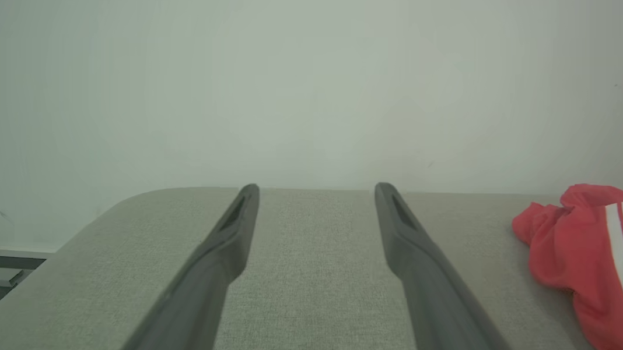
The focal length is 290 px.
The Euclidean distance from the surface at column 349, row 225 to the surface at column 228, row 2 measures 45.6 cm.
In the comparison between the surface at column 349, row 225 and the surface at column 48, row 84, the closer to the camera is the surface at column 349, row 225.
The surface at column 307, row 300 appears at a camera distance of 25.6 cm.
Along the optical axis, the surface at column 228, row 2 is offset behind the surface at column 448, row 229 by 15.4 cm.
